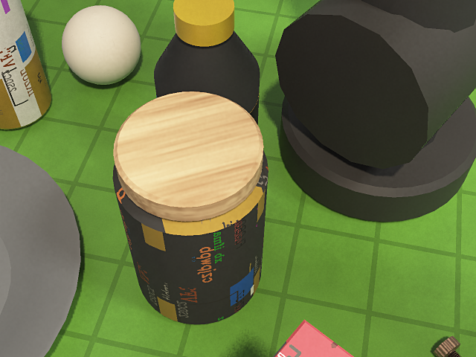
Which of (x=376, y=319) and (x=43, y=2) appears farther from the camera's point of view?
(x=43, y=2)

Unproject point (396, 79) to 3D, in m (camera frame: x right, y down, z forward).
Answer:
(0.079, -0.049, 0.318)

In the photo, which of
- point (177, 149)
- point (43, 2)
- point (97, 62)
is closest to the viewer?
point (177, 149)

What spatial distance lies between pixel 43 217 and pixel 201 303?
121mm

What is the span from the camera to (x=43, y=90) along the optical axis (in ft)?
1.479

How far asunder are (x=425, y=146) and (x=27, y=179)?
25.4 cm

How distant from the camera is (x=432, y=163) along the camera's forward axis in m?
0.395

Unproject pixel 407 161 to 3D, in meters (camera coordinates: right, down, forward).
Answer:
(0.093, -0.010, 0.350)

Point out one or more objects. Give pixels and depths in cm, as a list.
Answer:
- ball (101, 44): 44.1 cm

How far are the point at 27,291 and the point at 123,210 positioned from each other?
11.1 cm

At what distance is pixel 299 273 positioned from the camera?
1.276ft

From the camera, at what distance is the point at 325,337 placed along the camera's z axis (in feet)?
0.502

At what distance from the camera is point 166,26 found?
52.5cm

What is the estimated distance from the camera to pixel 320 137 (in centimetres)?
39.1

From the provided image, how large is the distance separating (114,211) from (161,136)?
0.445ft

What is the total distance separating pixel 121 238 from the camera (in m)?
0.403

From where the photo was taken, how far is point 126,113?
467 mm
